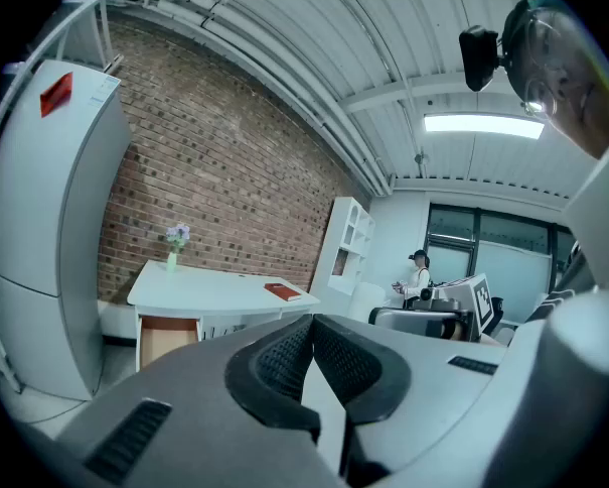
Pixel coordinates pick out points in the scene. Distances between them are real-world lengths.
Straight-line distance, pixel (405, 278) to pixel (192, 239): 3.16 meters.
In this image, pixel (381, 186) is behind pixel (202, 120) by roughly 1.79 meters.
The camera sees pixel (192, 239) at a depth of 1.10 meters.
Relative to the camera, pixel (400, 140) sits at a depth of 1.84 meters.
